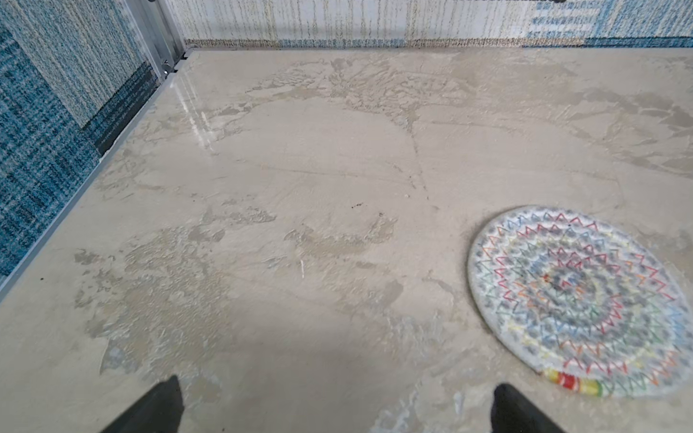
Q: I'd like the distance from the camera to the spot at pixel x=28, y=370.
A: 16.7 centimeters.
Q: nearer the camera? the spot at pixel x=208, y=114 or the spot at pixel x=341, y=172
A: The spot at pixel x=341, y=172 is closer to the camera.
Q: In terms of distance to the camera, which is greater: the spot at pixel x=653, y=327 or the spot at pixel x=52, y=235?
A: The more distant is the spot at pixel x=52, y=235.
